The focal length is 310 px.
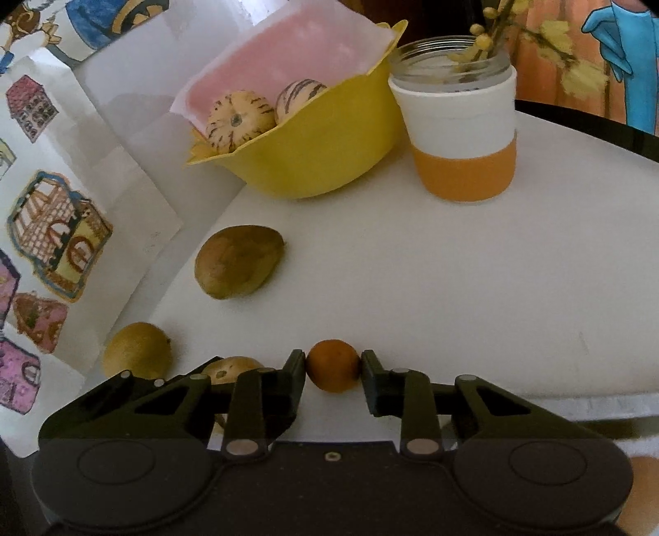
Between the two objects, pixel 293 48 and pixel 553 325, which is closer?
pixel 553 325

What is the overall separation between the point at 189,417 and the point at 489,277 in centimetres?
17.1

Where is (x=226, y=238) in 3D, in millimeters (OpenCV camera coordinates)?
(-75, -31, 207)

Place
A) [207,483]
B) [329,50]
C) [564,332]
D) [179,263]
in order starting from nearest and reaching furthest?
[207,483]
[564,332]
[329,50]
[179,263]

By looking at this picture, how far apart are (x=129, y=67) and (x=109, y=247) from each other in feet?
0.575

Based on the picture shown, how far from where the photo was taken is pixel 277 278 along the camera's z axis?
0.234 m

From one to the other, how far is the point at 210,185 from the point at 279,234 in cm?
13.5

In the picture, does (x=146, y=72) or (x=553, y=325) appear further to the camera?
(x=146, y=72)

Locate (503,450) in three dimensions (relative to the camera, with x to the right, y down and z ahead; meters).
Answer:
(0.035, 0.035, 0.050)

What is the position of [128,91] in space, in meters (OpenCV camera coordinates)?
(-0.192, -0.179, 0.197)

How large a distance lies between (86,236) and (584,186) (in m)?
0.411

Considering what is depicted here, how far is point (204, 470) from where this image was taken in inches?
1.82

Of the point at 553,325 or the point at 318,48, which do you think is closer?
the point at 553,325

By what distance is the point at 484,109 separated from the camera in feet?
0.446

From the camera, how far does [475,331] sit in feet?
0.514

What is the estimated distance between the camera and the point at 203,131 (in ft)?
0.681

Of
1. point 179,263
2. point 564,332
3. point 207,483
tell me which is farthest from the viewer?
point 179,263

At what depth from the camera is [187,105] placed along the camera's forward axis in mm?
200

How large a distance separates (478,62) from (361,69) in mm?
100

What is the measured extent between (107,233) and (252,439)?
258 mm

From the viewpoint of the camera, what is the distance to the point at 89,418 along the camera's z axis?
12.1 cm

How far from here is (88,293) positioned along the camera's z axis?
210 millimetres

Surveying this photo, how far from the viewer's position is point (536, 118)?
0.227m
